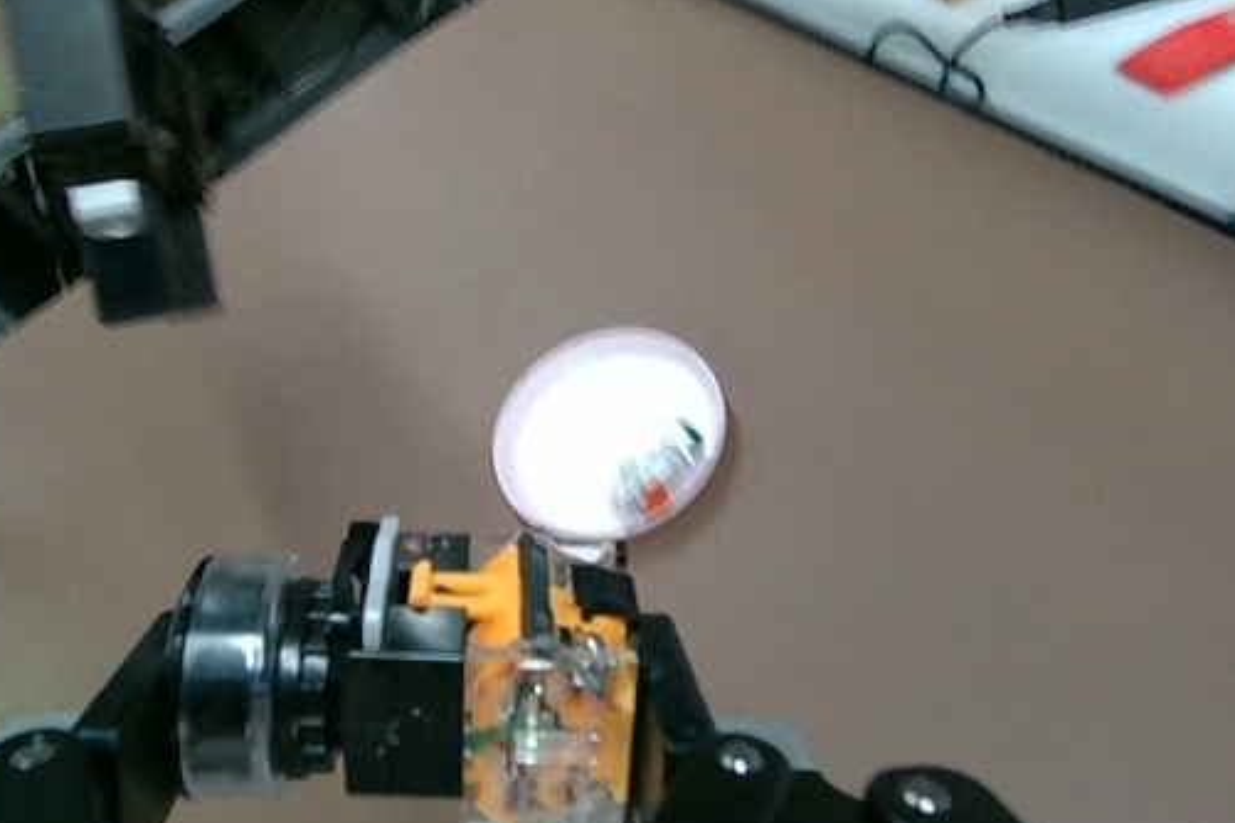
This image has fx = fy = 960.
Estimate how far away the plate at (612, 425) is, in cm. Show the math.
Actual size ≈ 18.3 cm
Opposite edges: (494, 434), (723, 434)
Size in the image = 723 − 494 = 229 px
Depth = focal length × actual size ÷ size in the image = 960 × 18.3 ÷ 229 = 76.7 cm
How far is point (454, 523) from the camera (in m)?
0.762
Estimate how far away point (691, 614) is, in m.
0.637
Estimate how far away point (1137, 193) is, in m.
0.701
